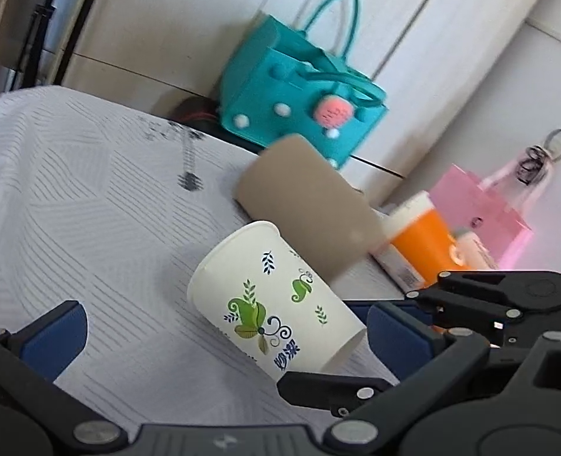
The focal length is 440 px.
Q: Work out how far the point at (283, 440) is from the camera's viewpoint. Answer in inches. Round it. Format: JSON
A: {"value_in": 2}
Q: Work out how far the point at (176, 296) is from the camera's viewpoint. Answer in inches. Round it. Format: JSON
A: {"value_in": 10}
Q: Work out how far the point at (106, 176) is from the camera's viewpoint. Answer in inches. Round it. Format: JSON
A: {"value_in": 12}
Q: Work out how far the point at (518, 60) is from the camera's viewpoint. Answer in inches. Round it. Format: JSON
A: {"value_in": 43}
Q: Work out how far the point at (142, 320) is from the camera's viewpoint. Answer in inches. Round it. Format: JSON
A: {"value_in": 9}
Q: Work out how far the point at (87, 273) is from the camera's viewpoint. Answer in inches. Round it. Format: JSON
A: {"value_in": 9}
